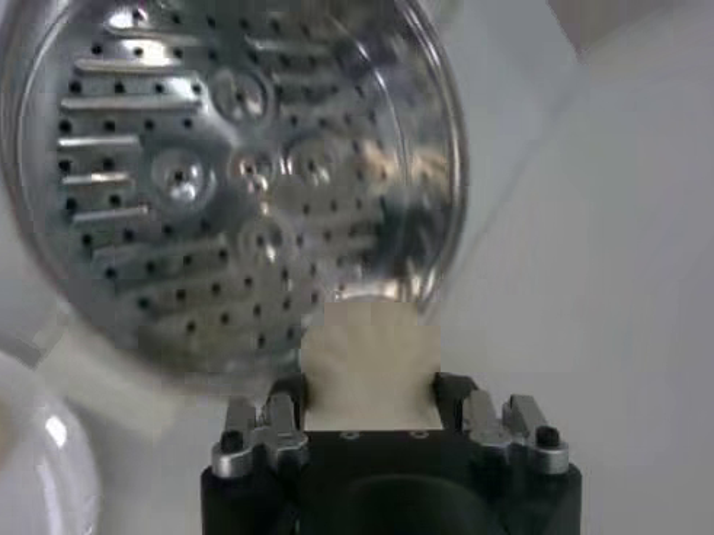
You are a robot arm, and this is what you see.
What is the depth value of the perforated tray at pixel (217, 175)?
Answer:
~33.7cm.
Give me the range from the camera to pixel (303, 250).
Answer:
~37.2cm.
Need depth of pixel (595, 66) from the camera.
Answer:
~76.3cm.
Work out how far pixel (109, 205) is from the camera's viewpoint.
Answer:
~30.1cm.
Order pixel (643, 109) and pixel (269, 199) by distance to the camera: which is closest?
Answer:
Pixel (269, 199).
